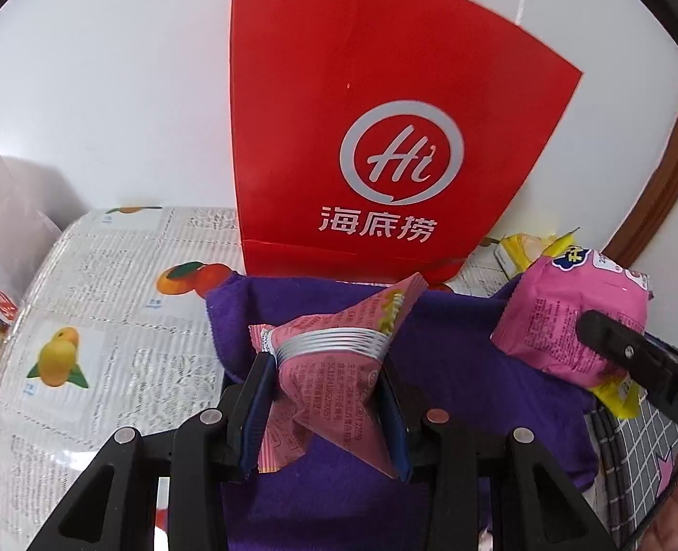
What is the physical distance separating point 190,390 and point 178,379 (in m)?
0.015

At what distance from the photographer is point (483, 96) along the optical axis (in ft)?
0.466

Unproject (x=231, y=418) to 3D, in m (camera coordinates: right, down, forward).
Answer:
(-0.029, 0.040, 0.071)

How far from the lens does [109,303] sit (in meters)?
0.227

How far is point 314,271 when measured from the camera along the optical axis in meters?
0.280

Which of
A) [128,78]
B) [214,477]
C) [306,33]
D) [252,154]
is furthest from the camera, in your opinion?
[128,78]

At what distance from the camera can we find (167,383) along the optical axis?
19.7 centimetres

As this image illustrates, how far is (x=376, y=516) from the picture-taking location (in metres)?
0.156

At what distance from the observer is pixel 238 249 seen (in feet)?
1.014

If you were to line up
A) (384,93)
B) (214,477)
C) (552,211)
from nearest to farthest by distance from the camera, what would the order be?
(214,477), (384,93), (552,211)

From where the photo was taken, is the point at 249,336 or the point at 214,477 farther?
the point at 249,336

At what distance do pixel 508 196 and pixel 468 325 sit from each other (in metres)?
0.129

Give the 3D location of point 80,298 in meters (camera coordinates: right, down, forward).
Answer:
(-0.269, 0.021, 0.220)

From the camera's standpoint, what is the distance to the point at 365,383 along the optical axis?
9.0 cm

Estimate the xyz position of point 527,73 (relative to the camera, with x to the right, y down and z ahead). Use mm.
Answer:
(120, -127, 124)

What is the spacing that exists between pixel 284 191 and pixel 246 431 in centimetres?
17.2

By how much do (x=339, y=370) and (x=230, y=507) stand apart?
13.3 centimetres

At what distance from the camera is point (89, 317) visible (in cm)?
21.0

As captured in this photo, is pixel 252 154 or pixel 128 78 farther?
pixel 128 78

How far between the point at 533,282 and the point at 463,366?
138 millimetres

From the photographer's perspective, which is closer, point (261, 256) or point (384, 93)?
point (384, 93)

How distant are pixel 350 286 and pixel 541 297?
15.6cm

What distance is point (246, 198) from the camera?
0.211 m
